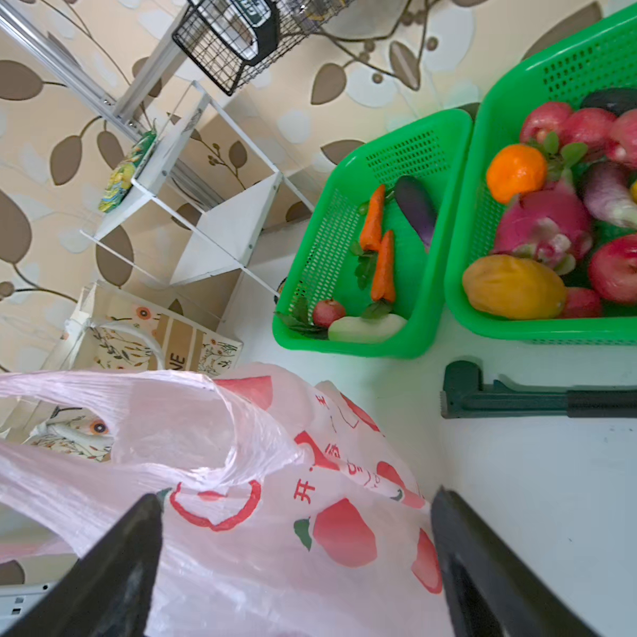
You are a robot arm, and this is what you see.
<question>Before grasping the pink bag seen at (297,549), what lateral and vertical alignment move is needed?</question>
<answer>0.001 m to the right, 0.132 m down.</answer>
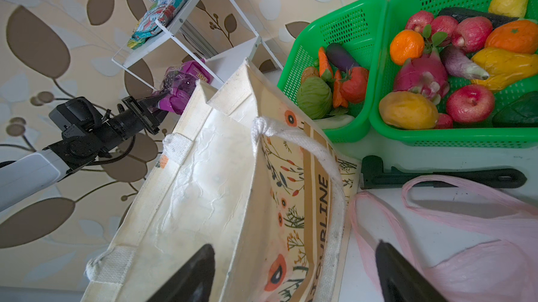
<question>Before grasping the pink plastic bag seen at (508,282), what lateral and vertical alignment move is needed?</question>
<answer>0.261 m to the right, 0.170 m down.</answer>
